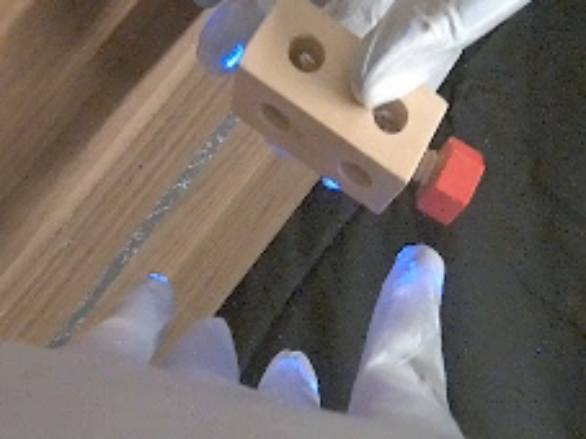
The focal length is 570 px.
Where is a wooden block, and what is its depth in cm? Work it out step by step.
Position in the image: (357, 143)
Edge pixels: (250, 43), (417, 165)
Size in pixels = √((417 − 250)² + (165 − 43)²) = 207 px
True size ≈ 6.0 cm
Distance from the camera = focal length × true size / size in pixels = 570 × 6.0 / 207 = 16.5 cm
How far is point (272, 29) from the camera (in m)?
0.173
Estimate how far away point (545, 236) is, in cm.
62.9
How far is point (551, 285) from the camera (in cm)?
62.1
